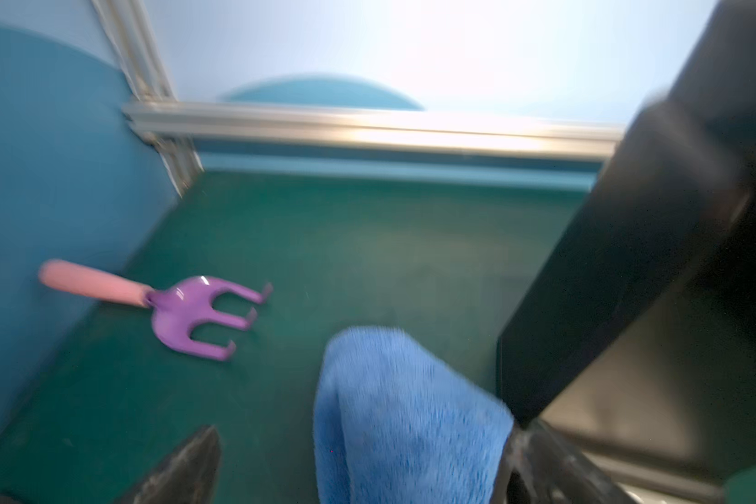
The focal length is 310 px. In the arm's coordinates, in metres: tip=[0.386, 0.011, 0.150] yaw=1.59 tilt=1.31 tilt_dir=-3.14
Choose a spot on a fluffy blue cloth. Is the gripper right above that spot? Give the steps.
Fluffy blue cloth: at (411, 430)
Spot straight below the gripper: (363, 502)
Gap right in the image ~ 0.021 m
Gap up in the image ~ 0.014 m
Image right, in the arm's axes = (cos(yaw), sin(yaw)) = (cos(1.59), sin(1.59)) = (-0.019, 1.000)
Image up, in the arm's axes = (-sin(yaw), cos(yaw)) = (-1.000, -0.019)
Move = gap right * image right + gap up * image up = 0.021 * (-0.019, 1.000) + 0.014 * (-1.000, -0.019) = (-0.014, 0.021) m
New position = tip + move = (0.386, 0.011) + (-0.014, 0.021) = (0.372, 0.032) m
Distance to move = sqrt((-0.014)**2 + 0.021**2) = 0.025 m
Lined up (within 0.02 m)? 0.025 >= 0.02, so no
